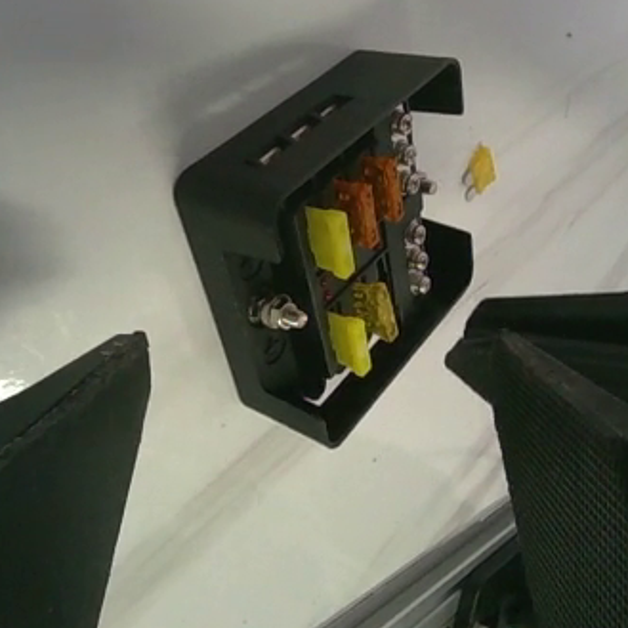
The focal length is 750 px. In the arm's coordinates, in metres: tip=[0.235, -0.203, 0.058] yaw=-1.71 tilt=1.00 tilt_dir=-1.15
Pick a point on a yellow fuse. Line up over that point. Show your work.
Yellow fuse: pixel (329, 237)
Going straight down, the gripper lands at: (120, 274)
Gap right in the image ~ 0.041 m
Gap up in the image ~ 0.004 m
Image right, in the arm's axes = (cos(yaw), sin(yaw)) = (cos(-1.71), sin(-1.71)) = (-0.139, -0.990)
Image up, in the arm's axes = (-sin(yaw), cos(yaw)) = (0.990, -0.139)
Move = gap right * image right + gap up * image up = 0.041 * (-0.139, -0.990) + 0.004 * (0.990, -0.139) = (-0.002, -0.041) m
New position = tip + move = (0.235, -0.203) + (-0.002, -0.041) = (0.233, -0.244) m
Length of the move = sqrt((-0.002)**2 + (-0.041)**2) = 0.041 m
Lined up before moving (within 0.02 m)? 0.041 >= 0.02, so no
